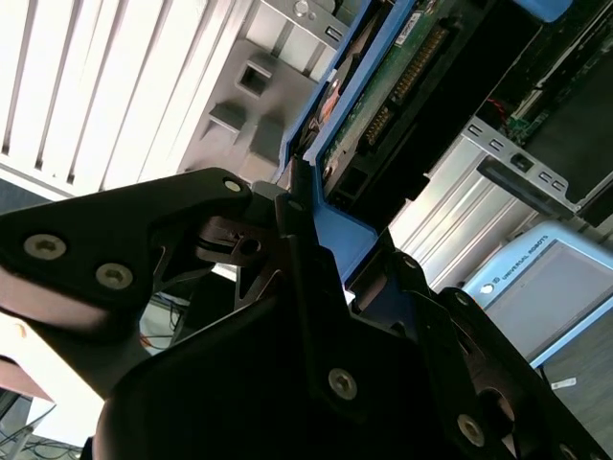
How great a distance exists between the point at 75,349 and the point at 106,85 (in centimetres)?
44.8

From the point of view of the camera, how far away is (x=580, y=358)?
1.88 meters

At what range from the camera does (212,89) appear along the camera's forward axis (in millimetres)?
431

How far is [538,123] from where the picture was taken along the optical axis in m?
0.43

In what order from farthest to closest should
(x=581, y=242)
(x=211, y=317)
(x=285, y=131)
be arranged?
(x=211, y=317)
(x=581, y=242)
(x=285, y=131)

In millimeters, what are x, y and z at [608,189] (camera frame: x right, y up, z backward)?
(250, 32, -309)

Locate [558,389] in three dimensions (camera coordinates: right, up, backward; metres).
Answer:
(1.345, -0.859, -1.989)

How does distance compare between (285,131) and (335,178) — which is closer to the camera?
(335,178)

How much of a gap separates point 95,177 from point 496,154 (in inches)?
18.20

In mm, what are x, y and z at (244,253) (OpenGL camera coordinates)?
(-18, -7, -110)

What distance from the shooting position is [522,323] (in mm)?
576

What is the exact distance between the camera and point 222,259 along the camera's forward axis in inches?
4.22

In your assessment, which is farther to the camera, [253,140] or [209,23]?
[209,23]

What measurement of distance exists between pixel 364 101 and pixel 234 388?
11.2 cm

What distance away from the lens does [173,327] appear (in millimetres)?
1442

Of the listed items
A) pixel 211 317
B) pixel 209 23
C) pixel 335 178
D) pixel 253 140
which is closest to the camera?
pixel 335 178

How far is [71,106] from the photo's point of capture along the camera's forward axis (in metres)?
0.44

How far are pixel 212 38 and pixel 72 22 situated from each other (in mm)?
147

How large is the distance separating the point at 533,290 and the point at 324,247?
55.4cm

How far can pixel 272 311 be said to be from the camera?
0.08 metres

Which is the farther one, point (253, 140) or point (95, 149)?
point (95, 149)

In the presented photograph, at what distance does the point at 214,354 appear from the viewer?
66mm

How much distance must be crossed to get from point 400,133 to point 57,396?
112mm
